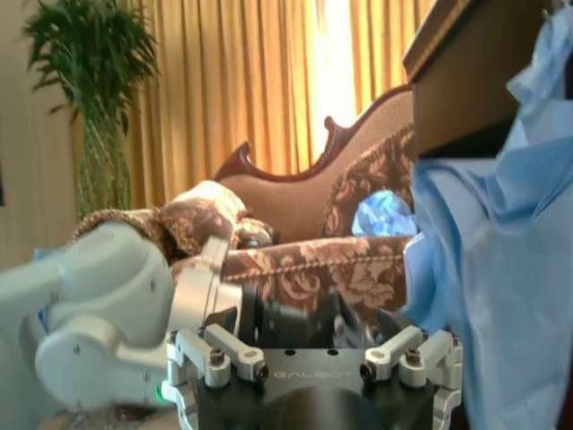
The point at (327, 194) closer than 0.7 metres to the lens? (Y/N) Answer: N
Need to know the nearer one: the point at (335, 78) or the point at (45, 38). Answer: the point at (45, 38)
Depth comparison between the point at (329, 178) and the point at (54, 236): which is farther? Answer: the point at (54, 236)
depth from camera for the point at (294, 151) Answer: 2.54 metres
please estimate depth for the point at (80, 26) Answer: 1.75 metres
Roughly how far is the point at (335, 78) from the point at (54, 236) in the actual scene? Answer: 2.52 metres
